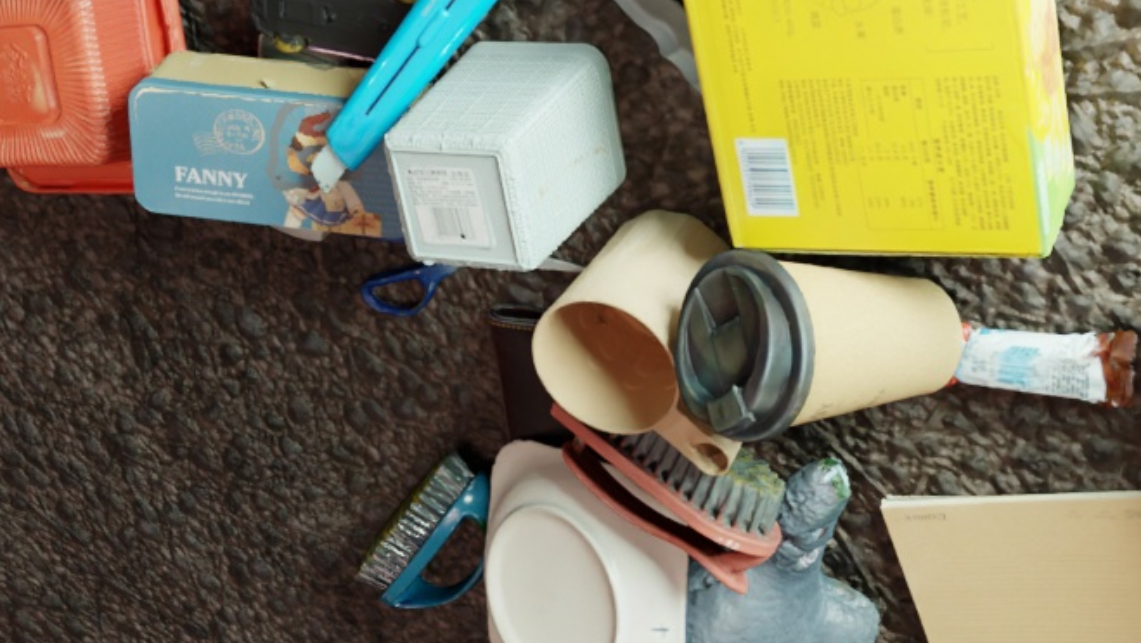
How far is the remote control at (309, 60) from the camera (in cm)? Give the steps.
Edges: (297, 40), (324, 237)
True size parallel to the image plane ≈ 12.2 cm
Size in pixels = √((324 − 297)² + (237 − 40)²) = 199 px
Focal length ≈ 1590 px
Distance = focal length × true size / size in pixels = 1590 × 12.2 / 199 = 97.5 cm
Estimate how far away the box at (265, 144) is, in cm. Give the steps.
Edges: (129, 138), (386, 161)
True size parallel to the image plane ≈ 15.0 cm
Size in pixels = √((386 − 129)² + (161 − 138)²) = 258 px
Distance = focal length × true size / size in pixels = 1590 × 15.0 / 258 = 92.4 cm
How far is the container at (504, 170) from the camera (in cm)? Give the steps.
Edges: (385, 155), (624, 157)
True size parallel to the image plane ≈ 12.8 cm
Size in pixels = √((624 − 385)² + (157 − 155)²) = 239 px
Distance = focal length × true size / size in pixels = 1590 × 12.8 / 239 = 85.2 cm
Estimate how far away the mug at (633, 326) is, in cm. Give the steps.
Edges: (695, 217), (697, 467)
True size parallel to the image plane ≈ 13.6 cm
Size in pixels = √((697 − 695)² + (467 − 217)²) = 250 px
Distance = focal length × true size / size in pixels = 1590 × 13.6 / 250 = 86.5 cm
